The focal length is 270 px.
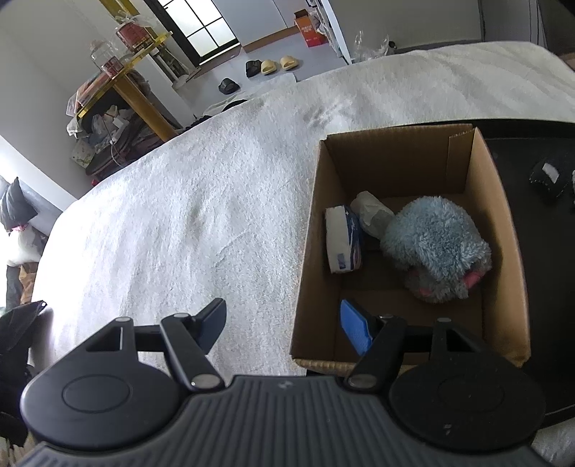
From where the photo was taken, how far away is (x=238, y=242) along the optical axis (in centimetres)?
33.7

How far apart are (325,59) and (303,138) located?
1359 mm

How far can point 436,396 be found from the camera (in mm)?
49

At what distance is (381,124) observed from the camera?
1.121 ft

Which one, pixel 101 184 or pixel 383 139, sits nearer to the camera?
pixel 383 139

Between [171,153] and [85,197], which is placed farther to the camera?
[85,197]

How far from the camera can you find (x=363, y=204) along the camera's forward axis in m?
0.226

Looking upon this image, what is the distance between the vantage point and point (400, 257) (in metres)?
0.178

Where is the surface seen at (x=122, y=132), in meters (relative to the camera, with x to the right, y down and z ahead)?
(-0.775, -0.511, 1.029)

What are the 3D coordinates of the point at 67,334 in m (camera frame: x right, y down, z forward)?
(-0.500, 0.220, 0.433)

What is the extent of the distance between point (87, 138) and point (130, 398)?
1546 millimetres

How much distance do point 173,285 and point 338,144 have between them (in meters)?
0.286

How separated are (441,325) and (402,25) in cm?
147.2

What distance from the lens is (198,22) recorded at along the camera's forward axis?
6.398ft

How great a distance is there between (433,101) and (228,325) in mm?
422

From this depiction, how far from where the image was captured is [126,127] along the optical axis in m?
1.051

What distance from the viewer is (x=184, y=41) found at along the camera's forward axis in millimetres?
2112

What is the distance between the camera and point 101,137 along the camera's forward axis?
105.0 cm

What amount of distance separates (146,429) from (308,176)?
0.332 metres

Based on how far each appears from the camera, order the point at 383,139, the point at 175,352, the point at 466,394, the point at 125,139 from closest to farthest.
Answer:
the point at 466,394
the point at 175,352
the point at 383,139
the point at 125,139

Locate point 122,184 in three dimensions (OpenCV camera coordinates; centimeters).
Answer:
(-43.8, -14.9, 61.6)

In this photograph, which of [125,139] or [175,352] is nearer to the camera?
[175,352]

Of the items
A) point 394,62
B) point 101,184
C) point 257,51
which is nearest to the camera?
point 394,62
